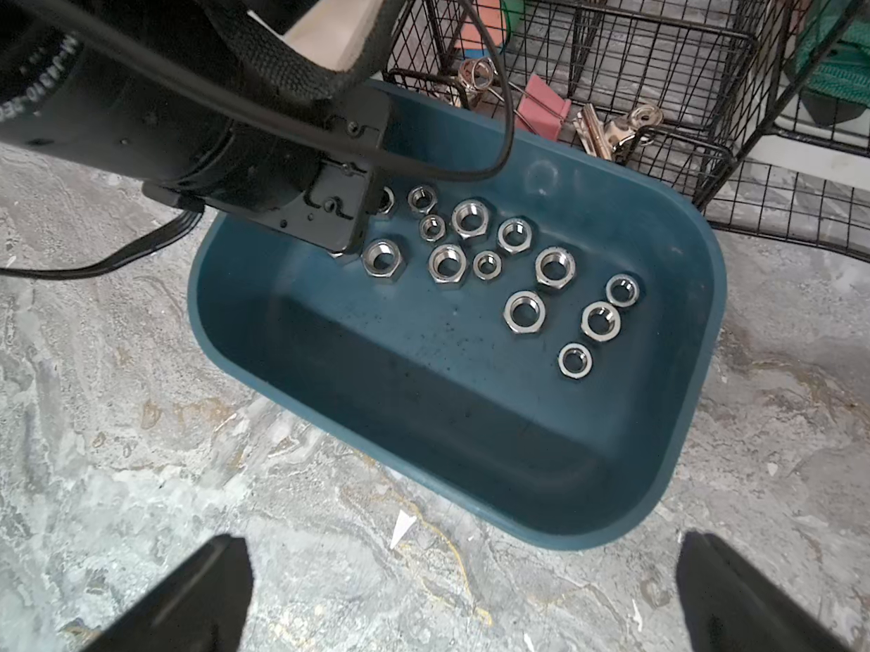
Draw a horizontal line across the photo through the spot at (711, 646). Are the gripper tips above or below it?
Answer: Above
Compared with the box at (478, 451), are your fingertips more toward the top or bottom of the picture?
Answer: Bottom
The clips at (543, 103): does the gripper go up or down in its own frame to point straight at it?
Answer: Up
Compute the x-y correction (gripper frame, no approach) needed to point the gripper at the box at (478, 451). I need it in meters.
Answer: 0.003 meters right, 0.103 meters down
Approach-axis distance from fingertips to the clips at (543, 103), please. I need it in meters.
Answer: About 0.256 meters
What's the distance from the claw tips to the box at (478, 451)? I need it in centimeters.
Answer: About 16.9 centimeters
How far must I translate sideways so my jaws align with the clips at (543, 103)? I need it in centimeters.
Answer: 4.4 centimeters right
